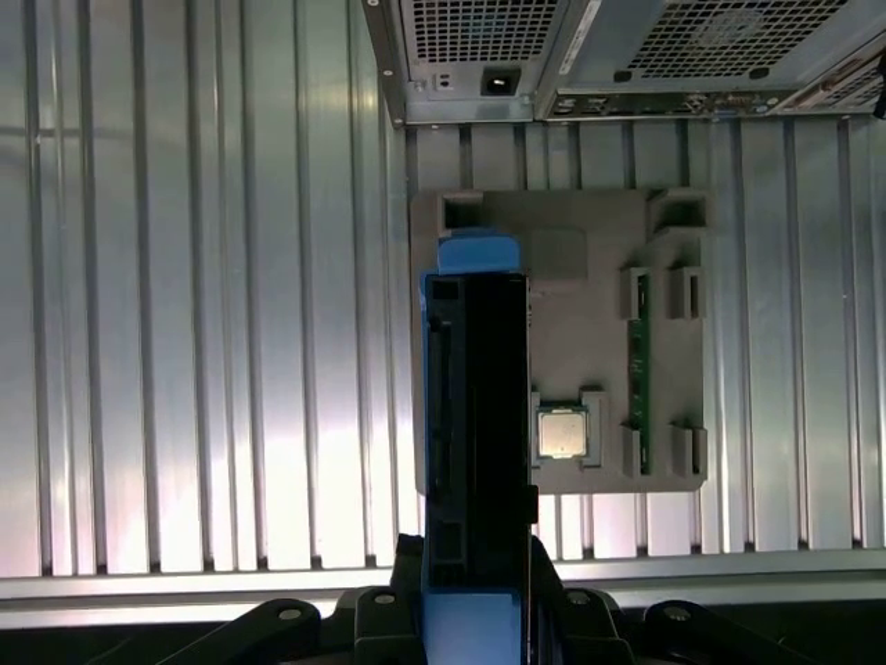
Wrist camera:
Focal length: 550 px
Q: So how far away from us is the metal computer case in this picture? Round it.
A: 33 cm
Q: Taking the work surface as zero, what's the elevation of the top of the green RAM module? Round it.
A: 3 cm
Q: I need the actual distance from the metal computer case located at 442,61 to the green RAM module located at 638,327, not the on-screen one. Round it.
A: 21 cm
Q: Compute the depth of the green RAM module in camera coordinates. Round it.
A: 37 cm
